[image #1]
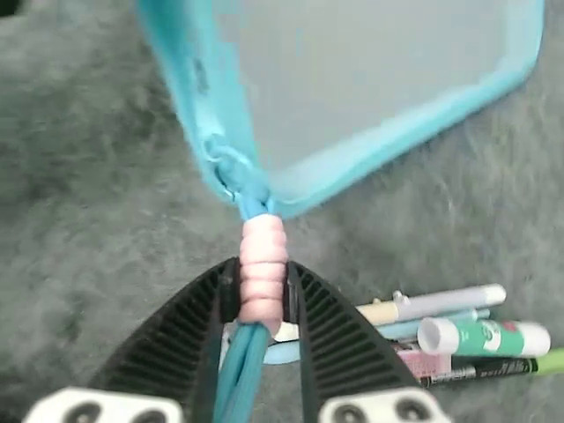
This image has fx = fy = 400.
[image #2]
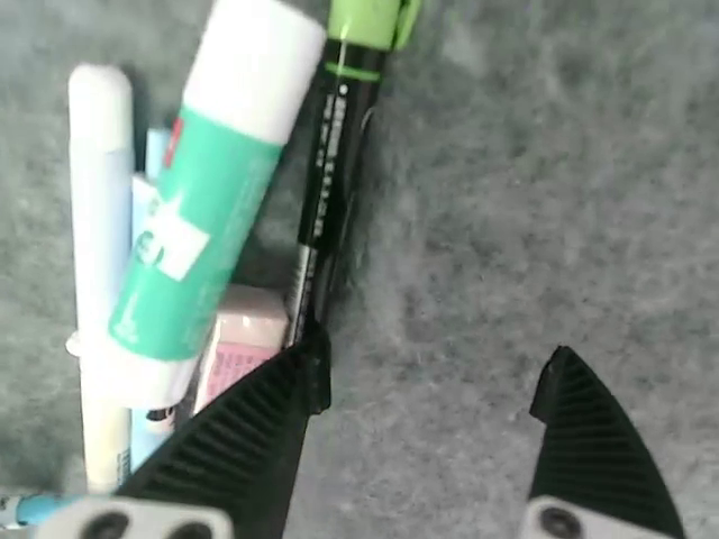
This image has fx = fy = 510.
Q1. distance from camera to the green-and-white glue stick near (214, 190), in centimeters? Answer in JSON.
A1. {"answer_cm": 10.1}

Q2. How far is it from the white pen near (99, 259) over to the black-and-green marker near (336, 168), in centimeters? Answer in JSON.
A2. {"answer_cm": 6.0}

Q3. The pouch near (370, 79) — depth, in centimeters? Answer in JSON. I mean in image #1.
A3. {"answer_cm": 23.2}

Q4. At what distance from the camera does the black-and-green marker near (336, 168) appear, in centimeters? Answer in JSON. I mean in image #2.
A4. {"answer_cm": 10.8}

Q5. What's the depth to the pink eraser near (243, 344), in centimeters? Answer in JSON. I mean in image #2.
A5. {"answer_cm": 12.5}

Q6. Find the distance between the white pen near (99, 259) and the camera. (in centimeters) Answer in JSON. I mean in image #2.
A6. {"answer_cm": 11.8}

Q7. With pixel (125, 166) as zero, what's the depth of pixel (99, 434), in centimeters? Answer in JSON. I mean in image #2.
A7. {"answer_cm": 2.7}

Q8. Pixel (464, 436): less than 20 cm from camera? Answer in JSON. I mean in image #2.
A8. {"answer": true}

